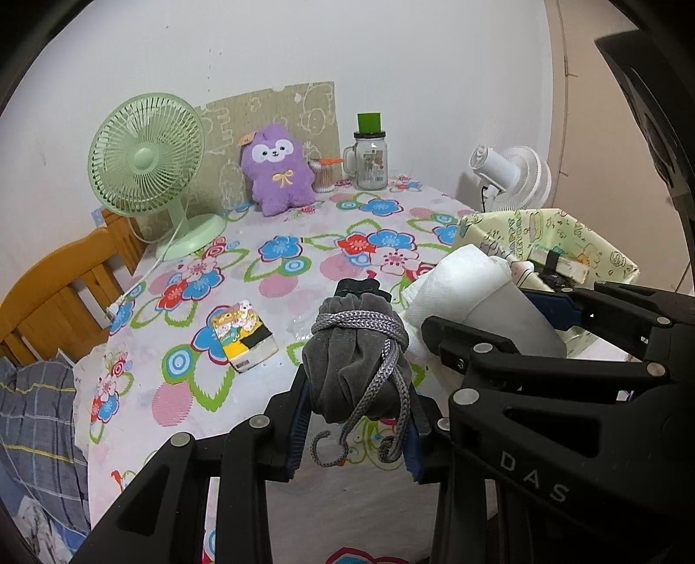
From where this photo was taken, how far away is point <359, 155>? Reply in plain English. The range from the camera to point <359, 155> is 0.548 metres.
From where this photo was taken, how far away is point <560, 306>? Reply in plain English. The range from the camera to point <560, 306> is 0.105 metres.
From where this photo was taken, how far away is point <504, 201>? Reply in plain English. The range from the camera to point <504, 201> is 0.731 metres.
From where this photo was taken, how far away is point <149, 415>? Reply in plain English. The range from the camera to point <149, 415> is 0.205 metres.
